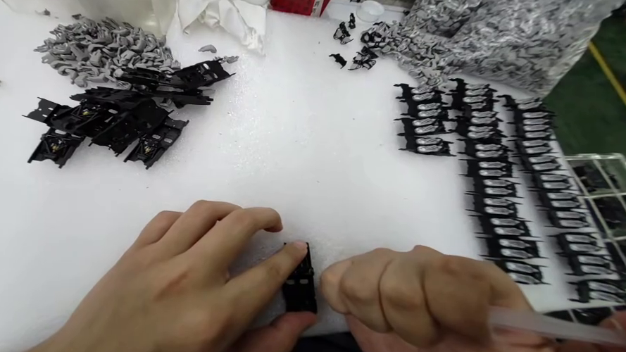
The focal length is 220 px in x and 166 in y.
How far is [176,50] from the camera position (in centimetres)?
16.8

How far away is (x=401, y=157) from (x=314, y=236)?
0.128 metres

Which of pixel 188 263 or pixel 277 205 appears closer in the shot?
pixel 188 263

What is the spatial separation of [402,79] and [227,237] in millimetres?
275

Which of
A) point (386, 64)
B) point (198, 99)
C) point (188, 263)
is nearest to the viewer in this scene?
point (188, 263)

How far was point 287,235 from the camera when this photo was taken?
0.592ft

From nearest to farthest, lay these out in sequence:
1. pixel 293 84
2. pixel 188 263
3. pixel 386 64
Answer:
pixel 188 263, pixel 293 84, pixel 386 64

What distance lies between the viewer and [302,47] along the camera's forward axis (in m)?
0.225

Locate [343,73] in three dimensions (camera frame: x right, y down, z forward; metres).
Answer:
(0.030, -0.140, 0.237)

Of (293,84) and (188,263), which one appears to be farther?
(293,84)

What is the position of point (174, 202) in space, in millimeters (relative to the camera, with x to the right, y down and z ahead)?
(-100, 27, 146)

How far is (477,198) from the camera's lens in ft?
0.844

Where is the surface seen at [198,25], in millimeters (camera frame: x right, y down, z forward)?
(-105, -190, 178)

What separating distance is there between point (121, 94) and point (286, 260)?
0.184 metres

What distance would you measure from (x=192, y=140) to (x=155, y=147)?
0.031 m

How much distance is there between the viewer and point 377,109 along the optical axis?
0.245 meters

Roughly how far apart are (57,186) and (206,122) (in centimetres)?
12.6

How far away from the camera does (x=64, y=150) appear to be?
0.376 ft

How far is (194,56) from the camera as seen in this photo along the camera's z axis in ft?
0.576

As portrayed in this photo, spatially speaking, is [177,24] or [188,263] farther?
[177,24]

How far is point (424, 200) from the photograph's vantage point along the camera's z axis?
0.237 metres

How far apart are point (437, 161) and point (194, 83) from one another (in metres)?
0.241

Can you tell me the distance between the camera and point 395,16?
0.318 meters
